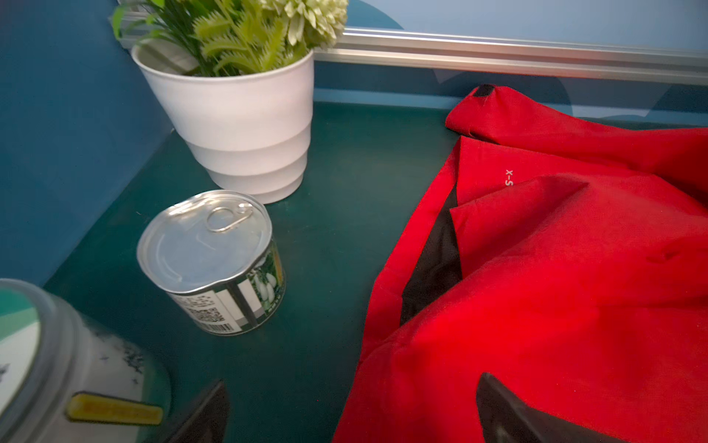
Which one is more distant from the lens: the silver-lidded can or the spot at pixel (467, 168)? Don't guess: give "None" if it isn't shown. The spot at pixel (467, 168)
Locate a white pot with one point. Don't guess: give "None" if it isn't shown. (245, 126)
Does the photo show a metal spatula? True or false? False
